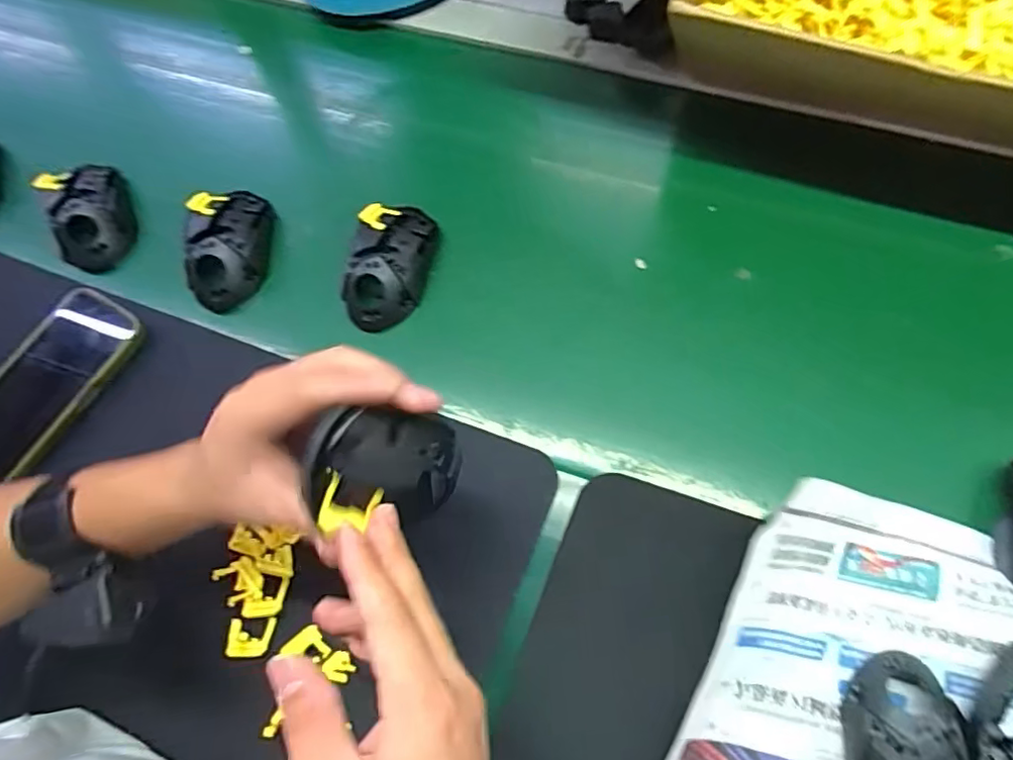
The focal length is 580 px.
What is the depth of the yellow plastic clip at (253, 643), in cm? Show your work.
Edges: (226, 638), (271, 638)
Real span ~ 3.1 cm
Span in pixels = 271 - 226 = 45 px
Distance = focal length * real span / span in pixels = 580 * 3.1 / 45 = 40.0 cm
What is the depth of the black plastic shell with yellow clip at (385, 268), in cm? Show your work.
Edges: (404, 206), (374, 333)
Real span ~ 11.0 cm
Span in pixels = sqrt((404 - 374)**2 + (333 - 206)**2) = 130 px
Distance = focal length * real span / span in pixels = 580 * 11.0 / 130 = 49.1 cm
